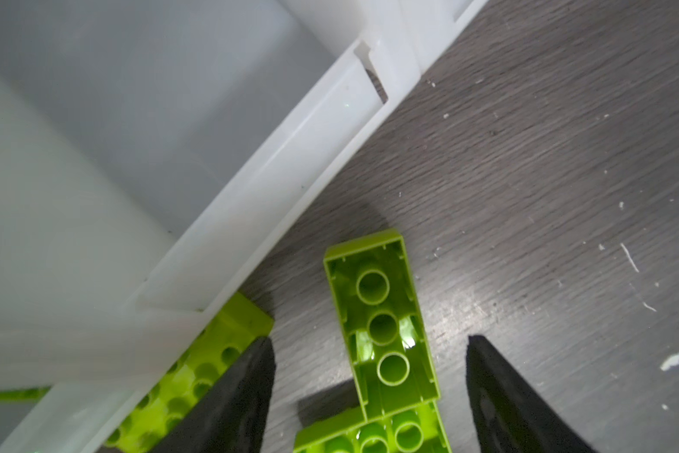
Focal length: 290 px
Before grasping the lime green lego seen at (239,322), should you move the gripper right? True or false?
false
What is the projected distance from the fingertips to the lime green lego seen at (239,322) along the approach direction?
18 millimeters
